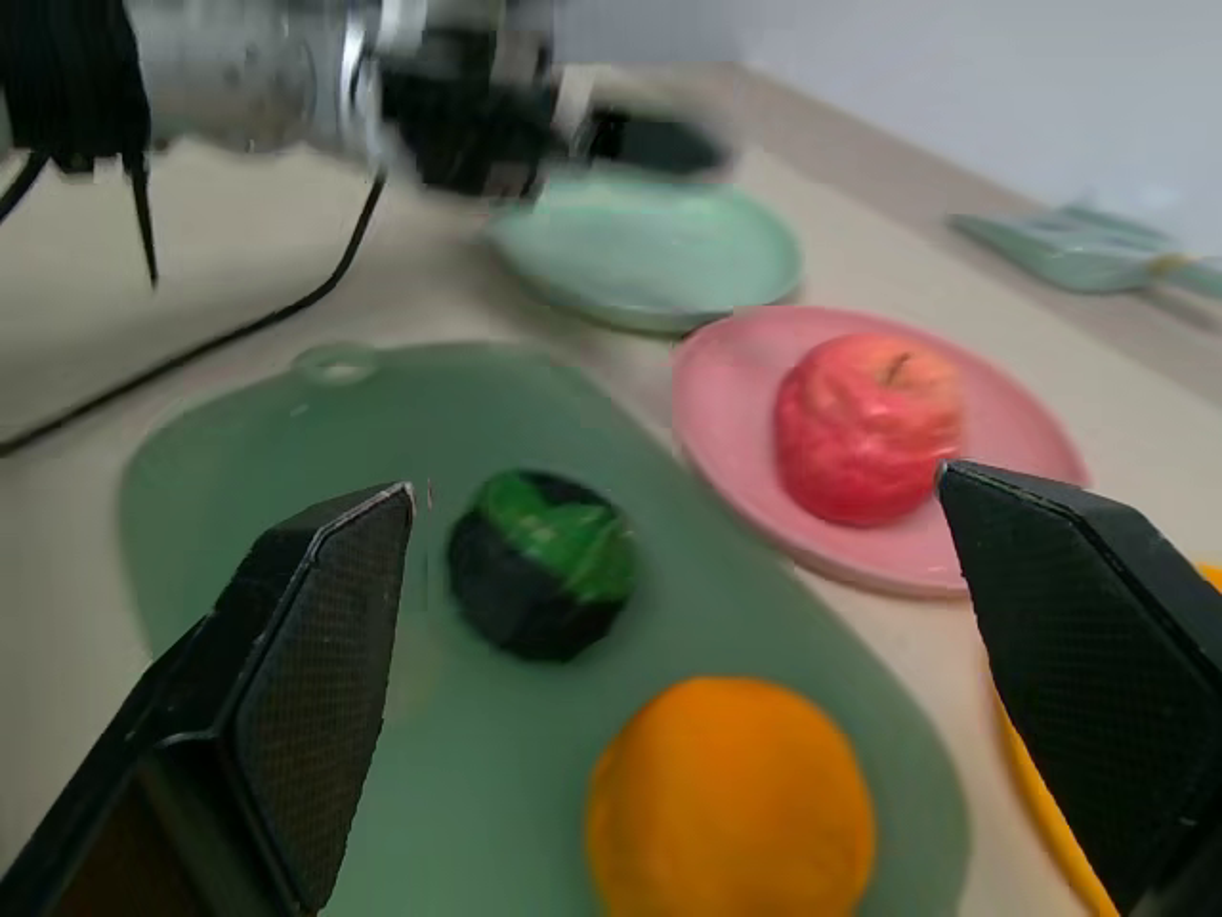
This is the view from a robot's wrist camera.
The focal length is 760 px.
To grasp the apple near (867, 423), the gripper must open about 7.8 cm.
